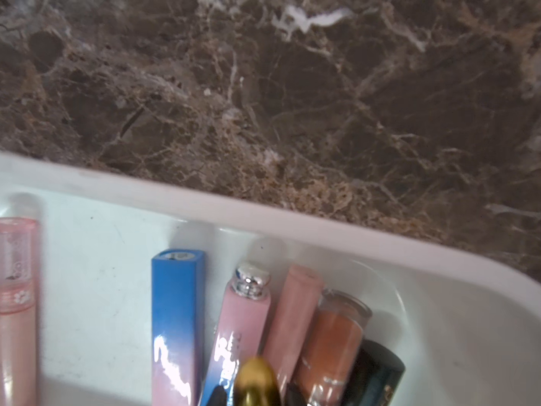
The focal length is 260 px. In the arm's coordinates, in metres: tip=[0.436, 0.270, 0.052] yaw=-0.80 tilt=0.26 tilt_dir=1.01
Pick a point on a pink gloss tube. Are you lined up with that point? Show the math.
Pink gloss tube: at (13, 233)
Spot straight below the gripper: (255, 377)
Offset right in the image: about -0.114 m
Offset up in the image: about 0.042 m
Image right, in the arm's axes = (cos(yaw), sin(yaw)) = (cos(-0.80), sin(-0.80)) = (0.697, -0.717)
Image up, in the arm's axes = (-sin(yaw), cos(yaw)) = (0.717, 0.697)
Move = offset right * image right + offset up * image up = -0.114 * (0.697, -0.717) + 0.042 * (0.717, 0.697) = (-0.049, 0.111) m
Target = tip + move = (0.436, 0.270) + (-0.049, 0.111) = (0.387, 0.381) m
Length of the move = sqrt((-0.049)^2 + 0.111^2) = 0.121 m
Lined up (within 0.02 m)? 0.121 >= 0.02, so no
